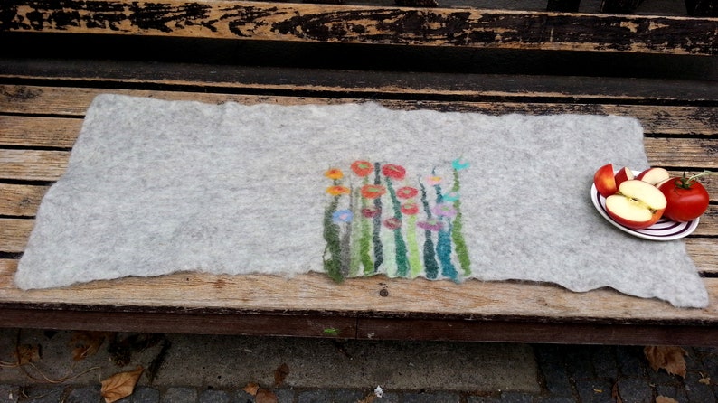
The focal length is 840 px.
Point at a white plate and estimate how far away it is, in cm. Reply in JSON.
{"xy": [650, 231], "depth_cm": 114.8}
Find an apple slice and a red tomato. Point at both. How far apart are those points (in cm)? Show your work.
Apple slice: at (636, 204), depth ≈ 113.8 cm
Red tomato: at (684, 199), depth ≈ 113.0 cm
Gap across the image ≈ 6.2 cm
Depth gap = 113.8 - 113.0 = 0.8 cm
Straight-line distance = √(gap across the image² + depth gap²) = √(6.2² + 0.8²) = 6.3 cm
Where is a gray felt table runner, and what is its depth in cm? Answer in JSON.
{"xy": [346, 198], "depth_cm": 120.8}
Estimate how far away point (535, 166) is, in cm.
126.9
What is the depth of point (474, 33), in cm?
143.7
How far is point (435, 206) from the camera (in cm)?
120.1
